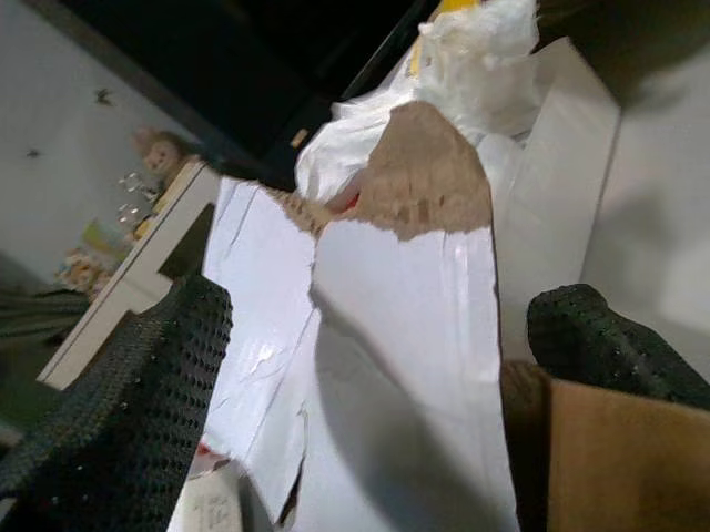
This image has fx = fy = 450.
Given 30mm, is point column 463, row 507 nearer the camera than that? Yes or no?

No

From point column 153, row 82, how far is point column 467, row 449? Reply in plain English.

Around 1073mm, point to point.

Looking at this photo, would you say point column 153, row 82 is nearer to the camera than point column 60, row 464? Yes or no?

No

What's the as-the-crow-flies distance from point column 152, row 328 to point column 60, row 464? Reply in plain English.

Somewhere around 25mm.

